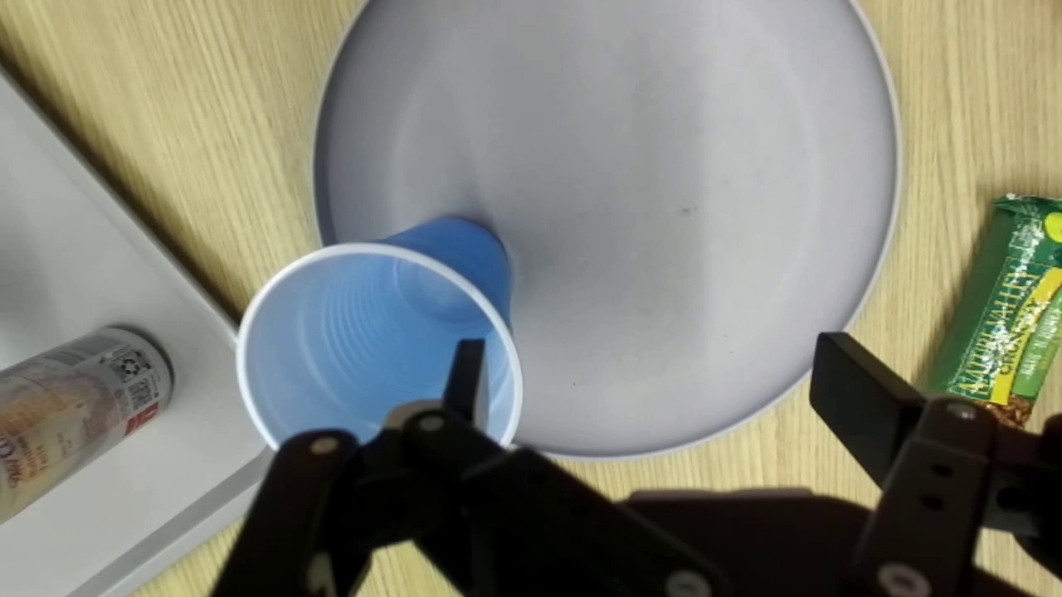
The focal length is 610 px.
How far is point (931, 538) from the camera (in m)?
0.074
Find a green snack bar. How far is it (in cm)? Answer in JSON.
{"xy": [997, 351], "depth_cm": 27.4}
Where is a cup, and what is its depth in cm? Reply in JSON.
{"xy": [362, 313], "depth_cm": 26.6}
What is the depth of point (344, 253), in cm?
17.9
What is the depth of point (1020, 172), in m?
0.274
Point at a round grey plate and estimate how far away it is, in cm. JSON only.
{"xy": [658, 135], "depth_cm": 27.8}
